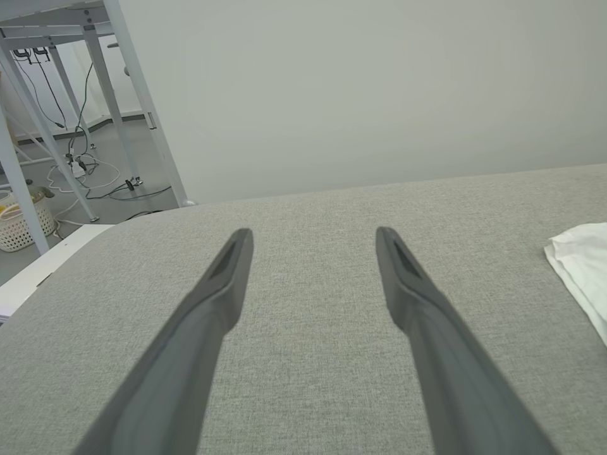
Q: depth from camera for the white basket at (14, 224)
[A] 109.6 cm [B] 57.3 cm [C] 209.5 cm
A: [A] 109.6 cm
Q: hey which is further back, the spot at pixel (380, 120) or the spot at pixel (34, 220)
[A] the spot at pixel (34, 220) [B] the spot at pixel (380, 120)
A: [A] the spot at pixel (34, 220)
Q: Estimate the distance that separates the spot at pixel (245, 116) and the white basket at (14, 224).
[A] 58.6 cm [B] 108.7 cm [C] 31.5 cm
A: [B] 108.7 cm
